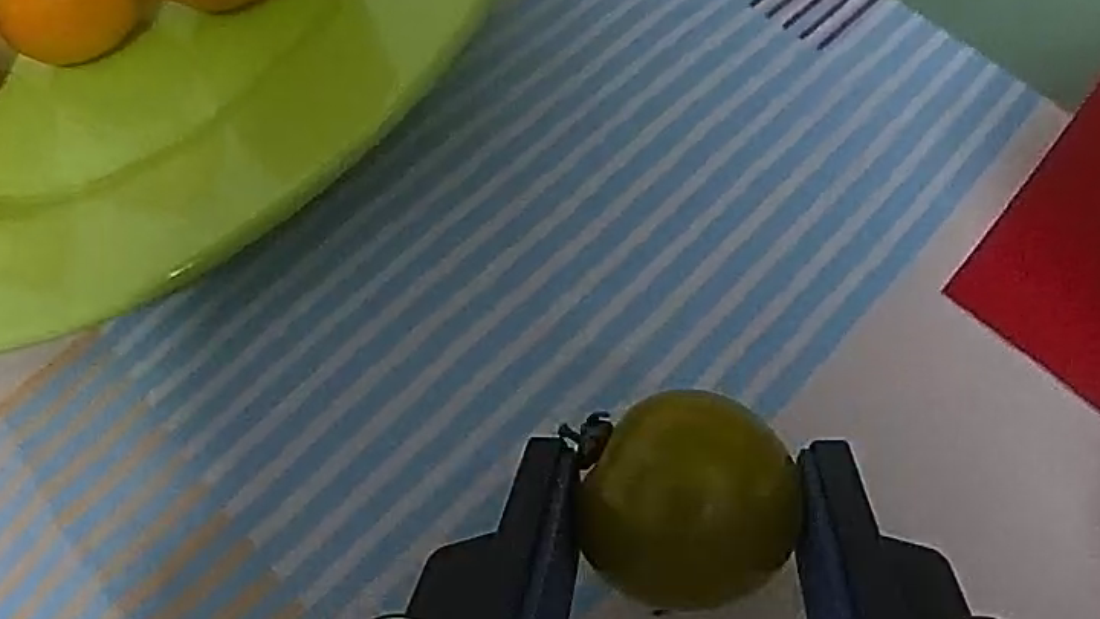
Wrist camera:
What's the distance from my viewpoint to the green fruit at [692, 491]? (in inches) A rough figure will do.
About 4 inches
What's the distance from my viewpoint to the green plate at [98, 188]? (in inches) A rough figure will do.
About 6 inches
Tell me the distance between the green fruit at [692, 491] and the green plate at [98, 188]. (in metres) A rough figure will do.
About 0.13 metres
